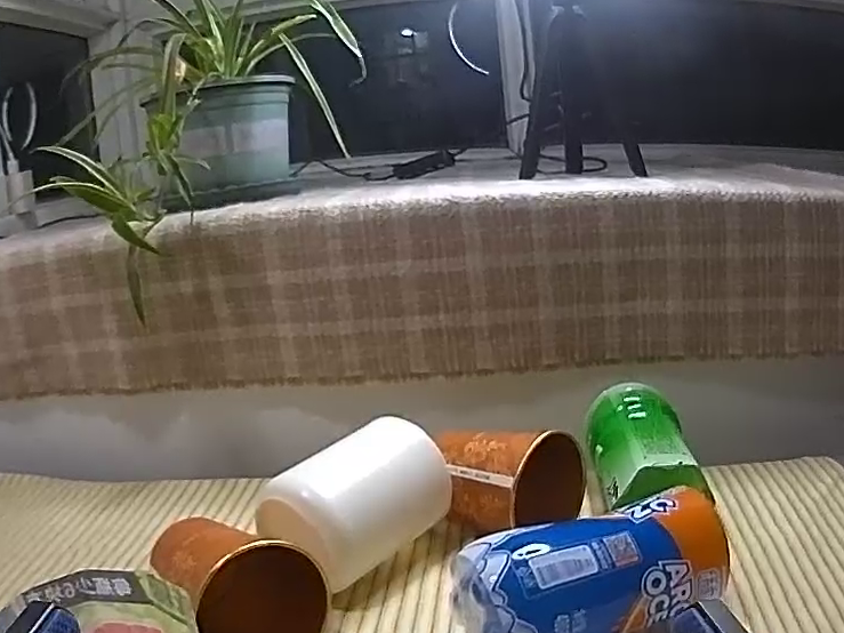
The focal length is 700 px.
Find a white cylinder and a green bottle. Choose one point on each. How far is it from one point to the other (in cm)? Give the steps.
White cylinder: pixel (367, 496), depth ~ 36.8 cm
Green bottle: pixel (633, 429), depth ~ 40.9 cm
Gap across the image ~ 16.5 cm
Depth gap = 40.9 - 36.8 = 4.1 cm
Distance = sqrt(gap across the image**2 + depth gap**2) = sqrt(16.5**2 + 4.1**2) = 17.0 cm
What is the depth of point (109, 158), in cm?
118.6
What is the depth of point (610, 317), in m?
0.49
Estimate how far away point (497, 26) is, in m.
1.11
